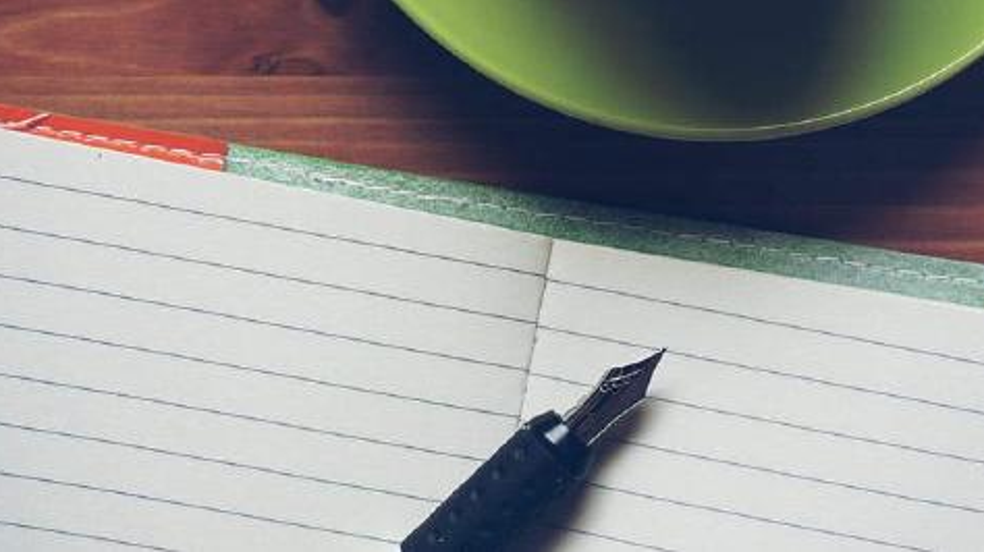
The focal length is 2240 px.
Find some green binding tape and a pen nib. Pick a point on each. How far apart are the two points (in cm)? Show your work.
Green binding tape: at (632, 227), depth: about 35.8 cm
Pen nib: at (613, 399), depth: about 34.8 cm
Offset in the image plane: about 2.7 cm
Depth offset = 35.8 - 34.8 = 1.0 cm
Distance = sqrt(offset in the image plane^2 + depth offset^2) = sqrt(2.7^2 + 1.0^2) = 2.9 cm
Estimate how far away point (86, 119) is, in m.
0.359
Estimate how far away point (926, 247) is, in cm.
35.8
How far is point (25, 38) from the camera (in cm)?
36.2
